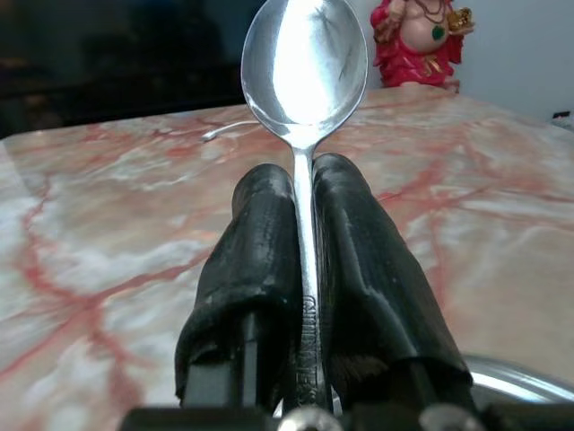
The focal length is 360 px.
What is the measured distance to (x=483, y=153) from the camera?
0.452 m

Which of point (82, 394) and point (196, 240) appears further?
point (196, 240)

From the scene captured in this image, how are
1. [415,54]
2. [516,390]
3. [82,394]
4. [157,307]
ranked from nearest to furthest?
[516,390]
[82,394]
[157,307]
[415,54]

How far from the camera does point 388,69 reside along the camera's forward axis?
1.206 metres

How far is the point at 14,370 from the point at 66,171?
1.167 feet

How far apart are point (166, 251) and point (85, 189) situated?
0.207m

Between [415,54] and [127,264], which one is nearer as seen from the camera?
[127,264]

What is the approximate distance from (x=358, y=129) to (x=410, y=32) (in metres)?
0.748

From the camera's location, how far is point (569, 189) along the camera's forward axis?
35.9 cm

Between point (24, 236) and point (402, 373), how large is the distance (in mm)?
403

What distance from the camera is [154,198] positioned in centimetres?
41.0

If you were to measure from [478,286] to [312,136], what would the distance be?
0.199 meters

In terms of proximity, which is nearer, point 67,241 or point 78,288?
point 78,288

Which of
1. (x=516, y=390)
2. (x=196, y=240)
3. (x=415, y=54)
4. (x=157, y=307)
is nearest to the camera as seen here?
(x=516, y=390)

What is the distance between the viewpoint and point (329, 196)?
7.9 centimetres

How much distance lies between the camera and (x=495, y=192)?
0.363 metres

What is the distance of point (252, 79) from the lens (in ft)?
0.403

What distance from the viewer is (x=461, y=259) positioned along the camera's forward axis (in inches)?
10.91

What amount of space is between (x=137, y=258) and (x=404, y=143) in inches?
14.77

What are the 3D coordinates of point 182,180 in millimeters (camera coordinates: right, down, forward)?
(-128, -41, 450)

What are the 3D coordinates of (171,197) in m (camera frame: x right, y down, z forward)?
(-0.128, -0.017, 0.407)

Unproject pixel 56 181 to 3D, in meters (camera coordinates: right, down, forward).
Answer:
(-0.302, -0.042, 0.477)

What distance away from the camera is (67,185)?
0.465m
